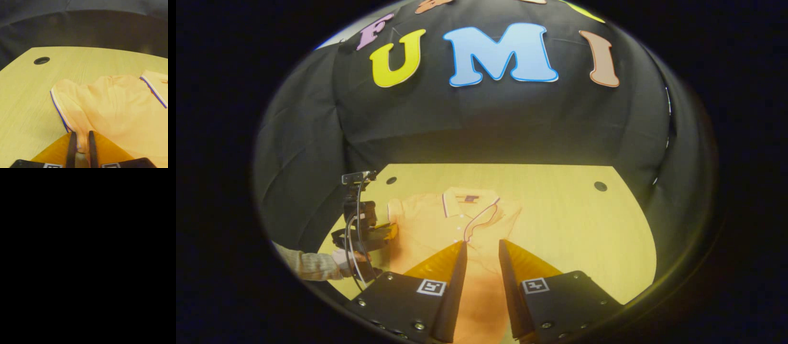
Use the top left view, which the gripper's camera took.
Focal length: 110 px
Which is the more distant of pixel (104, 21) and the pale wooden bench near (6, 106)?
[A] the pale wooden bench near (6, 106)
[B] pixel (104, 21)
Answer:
[B]
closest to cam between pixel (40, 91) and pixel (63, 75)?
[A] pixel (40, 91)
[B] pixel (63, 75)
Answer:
[A]
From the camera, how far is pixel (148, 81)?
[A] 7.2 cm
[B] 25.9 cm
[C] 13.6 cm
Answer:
[B]
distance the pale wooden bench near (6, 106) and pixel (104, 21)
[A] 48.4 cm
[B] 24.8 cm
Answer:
[A]
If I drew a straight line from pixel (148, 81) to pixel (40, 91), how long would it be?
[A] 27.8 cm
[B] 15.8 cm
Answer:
[A]
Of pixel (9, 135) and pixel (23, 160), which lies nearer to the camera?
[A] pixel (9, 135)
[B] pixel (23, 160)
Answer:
[B]
